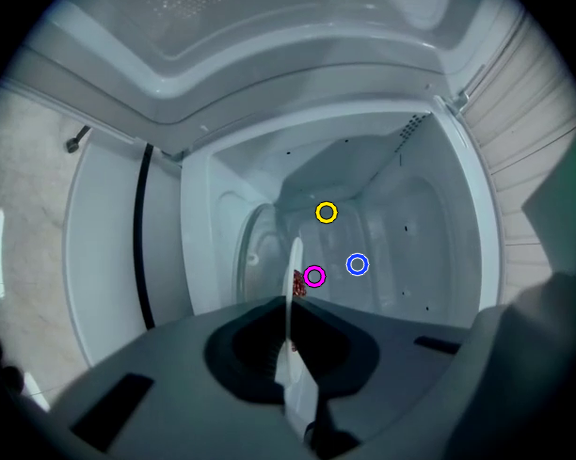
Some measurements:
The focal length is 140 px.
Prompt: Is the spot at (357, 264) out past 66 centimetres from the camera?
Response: no

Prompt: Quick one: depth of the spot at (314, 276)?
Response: approx. 32.5 centimetres

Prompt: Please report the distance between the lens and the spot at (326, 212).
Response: approx. 31.6 centimetres

